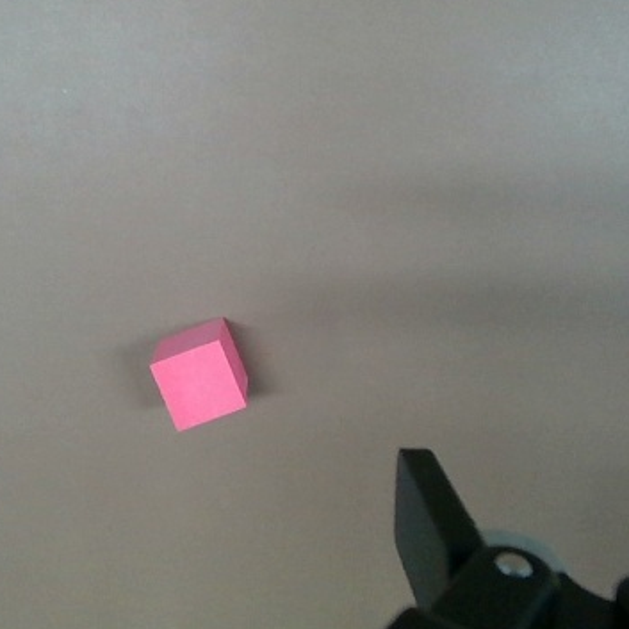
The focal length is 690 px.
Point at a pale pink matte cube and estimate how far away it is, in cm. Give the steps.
Position in the image: (198, 367)
Edges: (160, 389), (239, 360)
Span in the image = √((239 - 160)² + (389 - 360)²) = 84 px
Physical span ≈ 6.5 cm
Distance from the camera = focal length · physical span / span in the image = 690 · 6.5 / 84 = 53.4 cm
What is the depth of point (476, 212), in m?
0.568
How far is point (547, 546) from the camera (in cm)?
61.2
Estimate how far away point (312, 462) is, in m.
0.608
